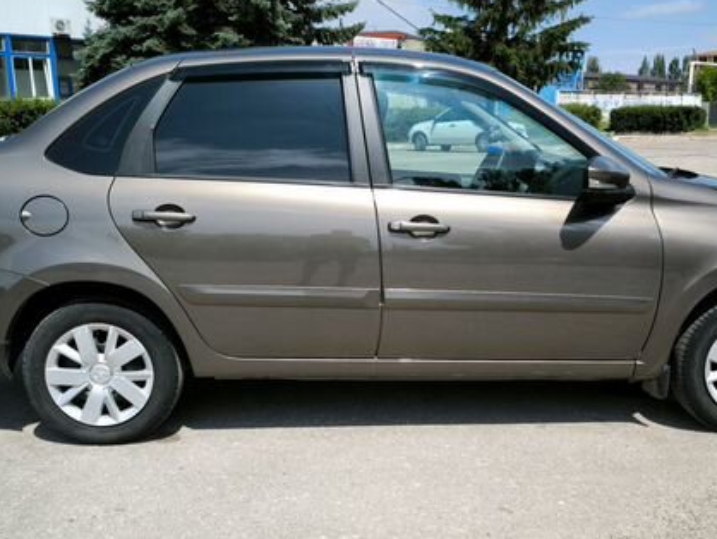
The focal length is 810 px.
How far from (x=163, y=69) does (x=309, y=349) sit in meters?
1.46

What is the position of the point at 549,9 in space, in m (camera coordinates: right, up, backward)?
(8.29, 11.19, -36.08)

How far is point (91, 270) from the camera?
359 centimetres

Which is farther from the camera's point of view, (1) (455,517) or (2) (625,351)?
(2) (625,351)

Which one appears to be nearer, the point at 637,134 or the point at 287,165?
the point at 287,165

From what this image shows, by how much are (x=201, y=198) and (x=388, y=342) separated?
41.6 inches

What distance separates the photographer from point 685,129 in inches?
1871

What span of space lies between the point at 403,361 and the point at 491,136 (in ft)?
3.64

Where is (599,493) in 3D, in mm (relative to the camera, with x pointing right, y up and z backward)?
(990, -919, -3269)

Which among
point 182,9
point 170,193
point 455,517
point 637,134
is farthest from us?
point 637,134

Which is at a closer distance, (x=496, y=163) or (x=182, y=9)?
(x=496, y=163)

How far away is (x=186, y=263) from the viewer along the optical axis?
3621 millimetres

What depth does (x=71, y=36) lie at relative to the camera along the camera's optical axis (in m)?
29.7

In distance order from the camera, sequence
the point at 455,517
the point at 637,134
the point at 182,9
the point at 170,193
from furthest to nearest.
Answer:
the point at 637,134
the point at 182,9
the point at 170,193
the point at 455,517

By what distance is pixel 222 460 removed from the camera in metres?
3.60

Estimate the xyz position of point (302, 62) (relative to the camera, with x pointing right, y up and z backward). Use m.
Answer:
(-0.26, 0.95, -3.84)

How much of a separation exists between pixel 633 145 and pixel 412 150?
1296 inches

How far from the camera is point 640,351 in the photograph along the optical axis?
3799mm

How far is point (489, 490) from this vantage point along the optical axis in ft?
10.8

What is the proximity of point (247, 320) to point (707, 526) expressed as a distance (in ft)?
6.84

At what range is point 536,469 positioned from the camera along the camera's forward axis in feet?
11.5

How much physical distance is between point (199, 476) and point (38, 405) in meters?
0.88

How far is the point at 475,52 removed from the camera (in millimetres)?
36316
